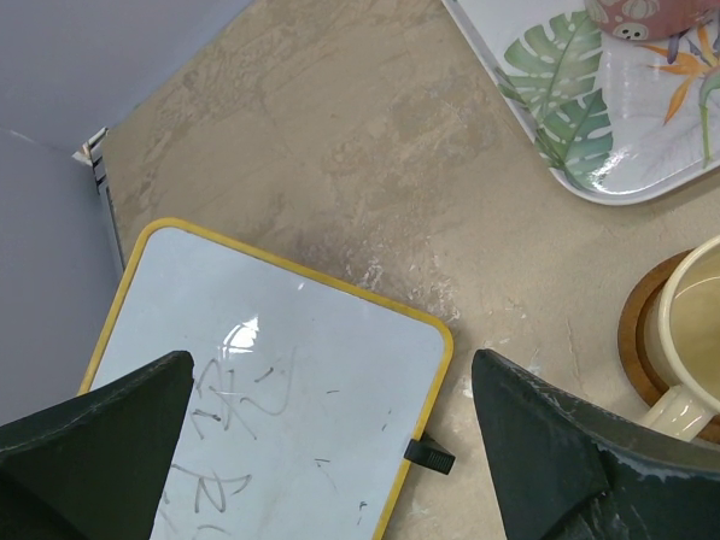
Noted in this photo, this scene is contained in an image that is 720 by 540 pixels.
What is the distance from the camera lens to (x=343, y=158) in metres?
0.403

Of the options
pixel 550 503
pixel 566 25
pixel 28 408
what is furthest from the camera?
pixel 28 408

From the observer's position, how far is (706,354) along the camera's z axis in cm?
25.0

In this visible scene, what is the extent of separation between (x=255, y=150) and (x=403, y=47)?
165mm

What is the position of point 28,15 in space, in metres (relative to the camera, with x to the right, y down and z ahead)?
(-0.321, -0.246, 0.452)

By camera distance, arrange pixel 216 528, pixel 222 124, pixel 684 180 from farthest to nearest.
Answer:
pixel 222 124, pixel 216 528, pixel 684 180

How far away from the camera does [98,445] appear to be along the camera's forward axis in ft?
0.299

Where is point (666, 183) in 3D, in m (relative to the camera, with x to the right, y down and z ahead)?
(0.183, -0.052, 0.281)

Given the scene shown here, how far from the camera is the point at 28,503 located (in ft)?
0.235

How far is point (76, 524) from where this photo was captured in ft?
0.274

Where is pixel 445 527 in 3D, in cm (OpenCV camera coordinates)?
(5.7, 17.1, 30.6)

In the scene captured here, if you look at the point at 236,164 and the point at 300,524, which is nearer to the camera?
the point at 300,524

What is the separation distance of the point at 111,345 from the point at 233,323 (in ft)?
0.249

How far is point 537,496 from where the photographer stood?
0.095 m

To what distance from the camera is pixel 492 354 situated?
135 mm

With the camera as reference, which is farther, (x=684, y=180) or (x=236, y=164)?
(x=236, y=164)

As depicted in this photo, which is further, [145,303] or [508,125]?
[508,125]

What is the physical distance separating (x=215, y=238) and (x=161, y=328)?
6.6 centimetres

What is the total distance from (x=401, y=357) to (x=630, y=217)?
16.9 centimetres

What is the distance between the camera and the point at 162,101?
53.4 centimetres

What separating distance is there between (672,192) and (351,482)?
0.270 m

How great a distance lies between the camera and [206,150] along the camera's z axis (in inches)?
19.05

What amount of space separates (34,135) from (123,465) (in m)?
0.610
